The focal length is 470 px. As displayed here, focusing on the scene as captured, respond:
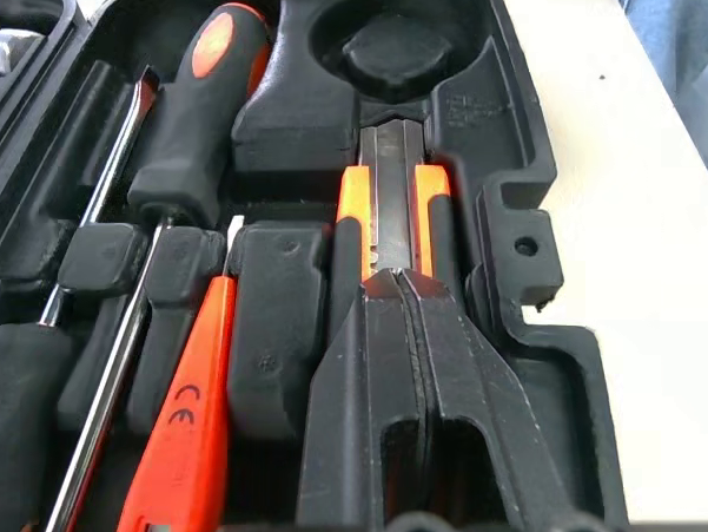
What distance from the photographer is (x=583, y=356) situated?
0.086 m

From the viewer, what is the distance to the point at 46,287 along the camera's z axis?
11.4 centimetres

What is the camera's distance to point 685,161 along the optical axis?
0.142 m

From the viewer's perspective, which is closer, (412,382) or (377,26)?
(412,382)

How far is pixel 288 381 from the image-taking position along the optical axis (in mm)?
95

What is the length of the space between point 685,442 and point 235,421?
9.8 cm

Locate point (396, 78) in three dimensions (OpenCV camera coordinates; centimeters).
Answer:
(1.3, -5.9, 14.5)

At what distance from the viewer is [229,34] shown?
14.8 centimetres

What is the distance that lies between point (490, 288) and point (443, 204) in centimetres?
2.7

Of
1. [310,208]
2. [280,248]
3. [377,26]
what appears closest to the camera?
[280,248]

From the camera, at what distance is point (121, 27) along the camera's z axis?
0.164 meters

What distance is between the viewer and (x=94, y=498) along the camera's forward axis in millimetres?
92

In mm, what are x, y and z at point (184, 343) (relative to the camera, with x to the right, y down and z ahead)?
(-38, 17, 104)

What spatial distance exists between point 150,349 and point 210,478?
3.2cm

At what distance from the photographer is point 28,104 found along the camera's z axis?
5.45 inches

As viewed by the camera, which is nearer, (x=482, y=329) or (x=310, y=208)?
(x=482, y=329)

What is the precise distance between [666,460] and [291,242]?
0.097 meters

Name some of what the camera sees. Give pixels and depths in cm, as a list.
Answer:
- orange-black utility knife (395,201): 11.8 cm
- slim orange tester screwdriver (184,426): 9.0 cm
